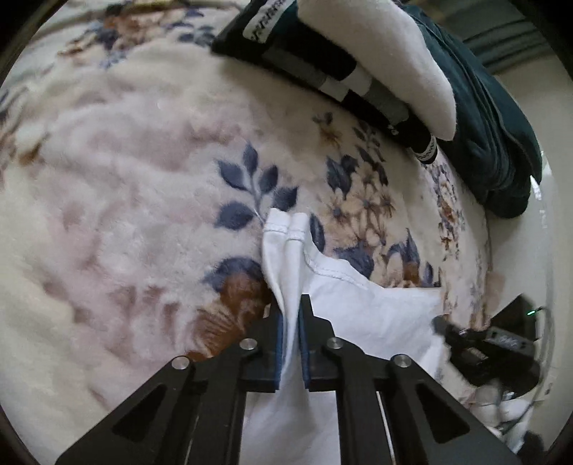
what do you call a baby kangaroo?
a joey

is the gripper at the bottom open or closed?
it's mostly closed, with white fabric pinched between its fingers.

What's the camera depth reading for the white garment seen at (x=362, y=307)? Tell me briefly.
About 165 mm from the camera.

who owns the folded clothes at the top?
can't tell from the photo

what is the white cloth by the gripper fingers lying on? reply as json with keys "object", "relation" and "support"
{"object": "white cloth", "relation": "on", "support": "floral fabric"}

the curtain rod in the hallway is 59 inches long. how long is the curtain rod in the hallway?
the hallway curtain rod is 59 inches long.

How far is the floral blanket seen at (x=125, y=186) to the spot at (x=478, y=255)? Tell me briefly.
It's about 710 mm.

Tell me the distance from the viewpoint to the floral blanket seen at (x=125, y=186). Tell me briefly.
It's roughly 102 mm from the lens.

